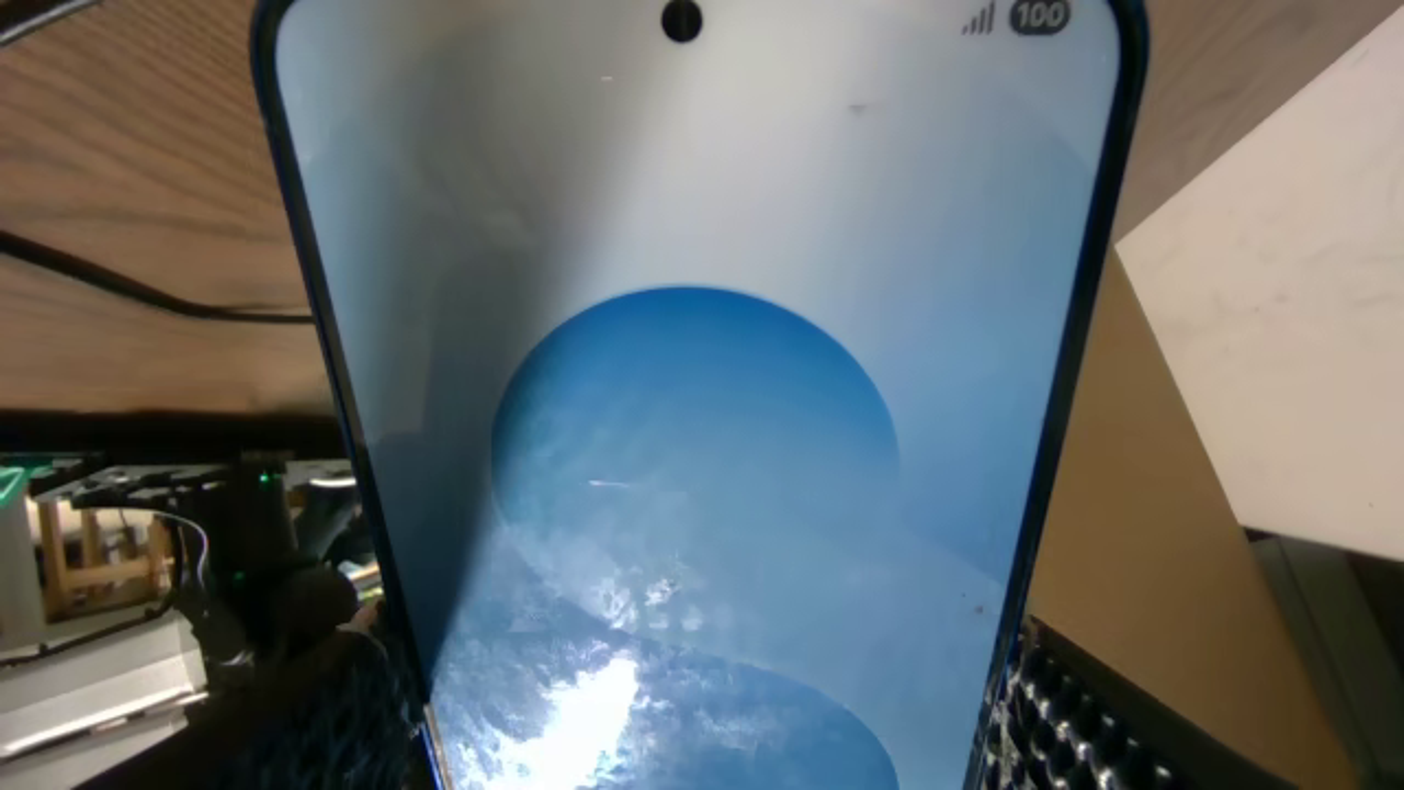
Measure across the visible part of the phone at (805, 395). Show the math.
Physical size ≈ 7.7 cm
Opposite edges: (336, 395), (1069, 395)
Apparent size = 1069 − 336 = 733 px
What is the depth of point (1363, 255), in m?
0.49
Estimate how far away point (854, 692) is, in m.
0.09
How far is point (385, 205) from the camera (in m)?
0.07
